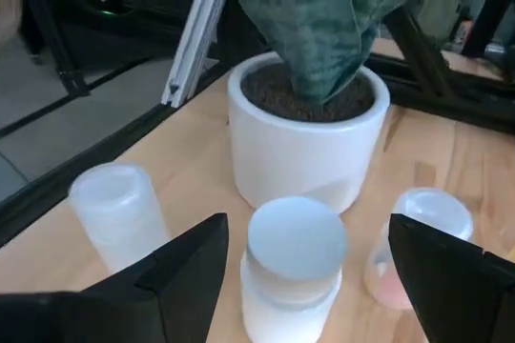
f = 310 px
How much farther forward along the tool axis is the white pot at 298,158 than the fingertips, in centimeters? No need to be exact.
6 cm
